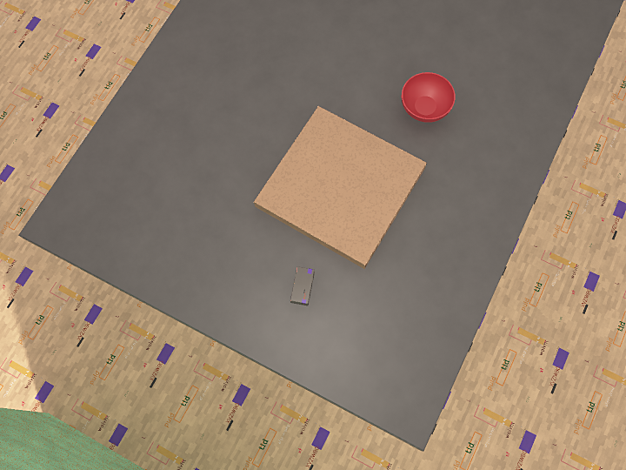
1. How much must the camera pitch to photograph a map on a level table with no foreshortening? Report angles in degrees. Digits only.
18
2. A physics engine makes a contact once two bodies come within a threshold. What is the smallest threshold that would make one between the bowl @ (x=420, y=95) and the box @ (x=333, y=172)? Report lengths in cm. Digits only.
7.1
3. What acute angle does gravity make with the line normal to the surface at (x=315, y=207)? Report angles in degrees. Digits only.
0
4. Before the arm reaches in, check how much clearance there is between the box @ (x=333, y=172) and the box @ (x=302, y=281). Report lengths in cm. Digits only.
5.2
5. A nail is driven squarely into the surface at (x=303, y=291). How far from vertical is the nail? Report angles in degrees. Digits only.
0
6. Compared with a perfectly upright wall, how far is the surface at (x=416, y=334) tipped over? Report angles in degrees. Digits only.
90
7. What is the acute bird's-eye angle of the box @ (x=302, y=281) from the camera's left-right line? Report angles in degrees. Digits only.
79
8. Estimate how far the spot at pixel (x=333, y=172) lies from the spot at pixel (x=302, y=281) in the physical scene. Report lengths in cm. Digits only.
22.2
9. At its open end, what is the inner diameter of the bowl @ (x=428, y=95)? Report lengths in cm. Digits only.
10.1
